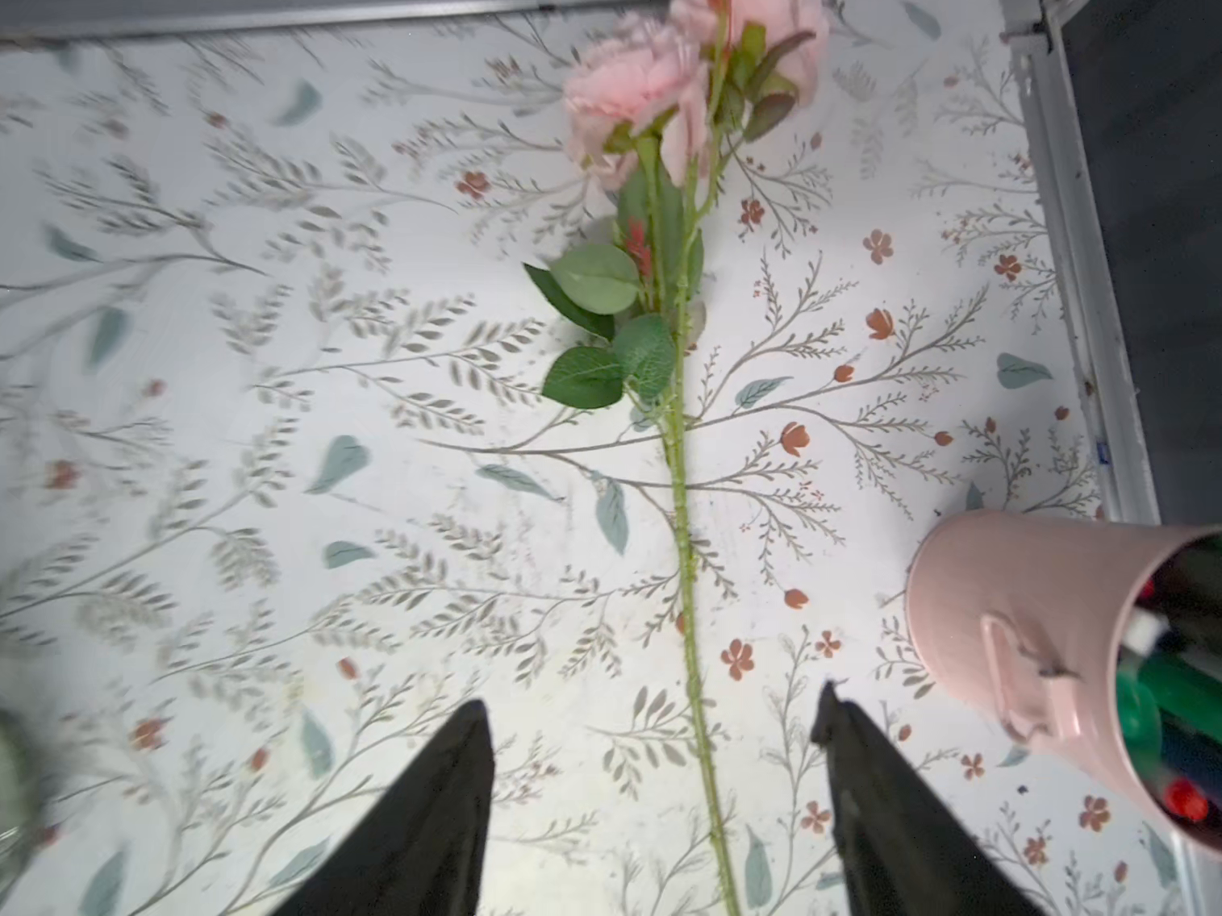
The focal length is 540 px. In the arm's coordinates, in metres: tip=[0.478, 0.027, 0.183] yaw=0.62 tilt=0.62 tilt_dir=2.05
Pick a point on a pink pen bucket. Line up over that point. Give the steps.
Pink pen bucket: at (1021, 588)
Where the gripper would land: (633, 591)
Error right in the picture ≈ 0.146 m
Error up in the picture ≈ 0.010 m
Picture right, in the arm's axes = (cos(yaw), sin(yaw)) = (cos(0.62), sin(0.62)) = (0.814, 0.581)
Picture up, in the arm's axes = (-sin(yaw), cos(yaw)) = (-0.581, 0.814)
Move = error right × picture right + error up × picture up = 0.146 × (0.814, 0.581) + 0.010 × (-0.581, 0.814) = (0.113, 0.093) m
Target = tip + move = (0.478, 0.027) + (0.113, 0.093) = (0.591, 0.120) m
Distance to move = √(0.113² + 0.093²) = 0.146 m
Lined up before the move (within 0.02 m)? 0.146 ≥ 0.02, so no
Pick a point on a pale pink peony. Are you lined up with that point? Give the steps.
Pale pink peony: at (639, 74)
Where the gripper would land: (633, 591)
Error right in the picture ≈ -0.004 m
Error up in the picture ≈ 0.194 m
Picture right, in the arm's axes = (cos(yaw), sin(yaw)) = (cos(0.62), sin(0.62)) = (0.814, 0.581)
Picture up, in the arm's axes = (-sin(yaw), cos(yaw)) = (-0.581, 0.814)
Move = error right × picture right + error up × picture up = -0.004 × (0.814, 0.581) + 0.194 × (-0.581, 0.814) = (-0.116, 0.156) m
Target = tip + move = (0.478, 0.027) + (-0.116, 0.156) = (0.362, 0.183) m
Distance to move = √((-0.116)² + 0.156²) = 0.194 m
Lined up (within 0.02 m)? 0.194 ≥ 0.02, so no
